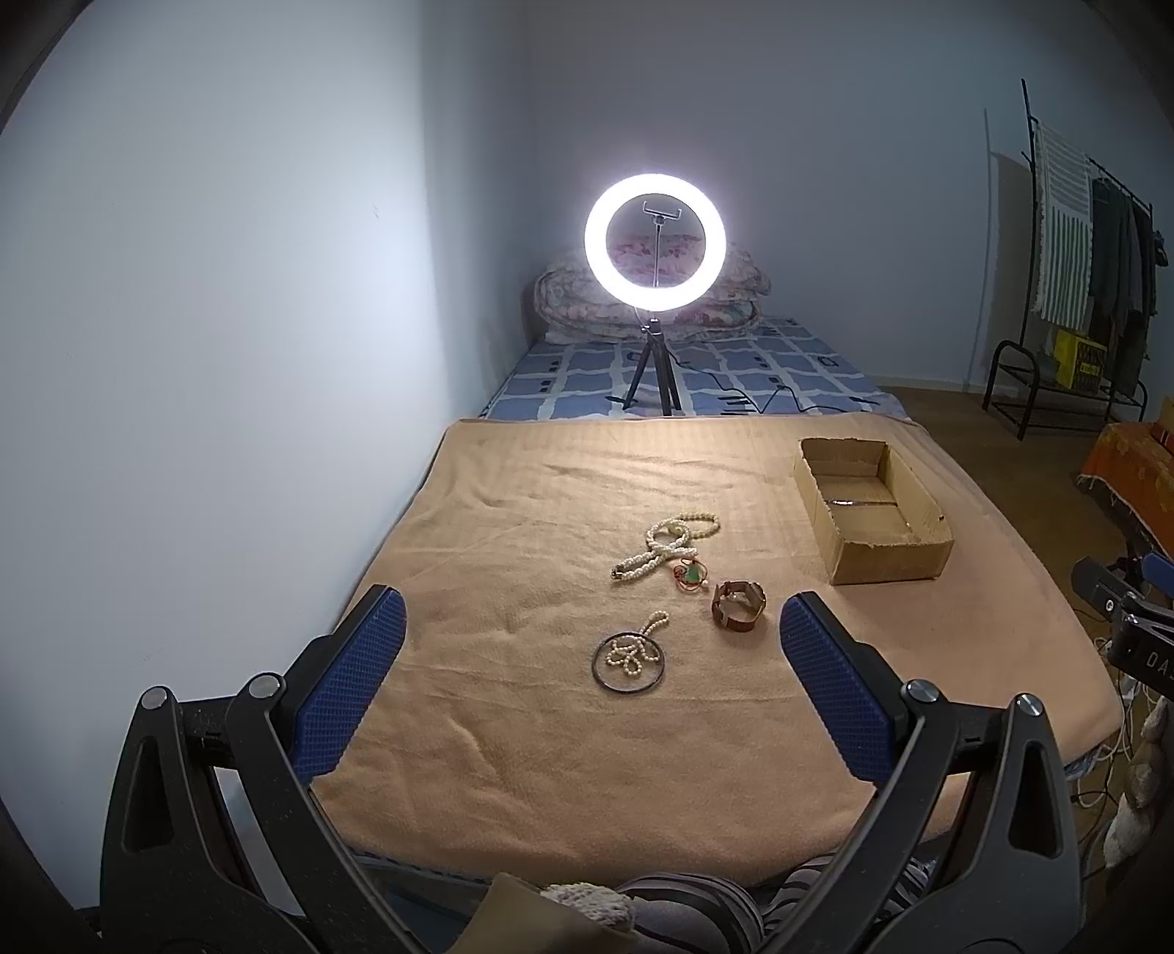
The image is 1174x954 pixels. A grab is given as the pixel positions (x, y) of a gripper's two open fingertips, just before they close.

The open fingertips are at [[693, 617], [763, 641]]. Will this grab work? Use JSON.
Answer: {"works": false, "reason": "slips"}

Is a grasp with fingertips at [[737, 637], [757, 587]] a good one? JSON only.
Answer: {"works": true}

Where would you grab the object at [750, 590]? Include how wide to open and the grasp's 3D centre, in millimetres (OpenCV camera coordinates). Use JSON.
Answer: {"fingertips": [[701, 600], [772, 613]], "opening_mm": 80, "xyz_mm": [161, 155, 454]}

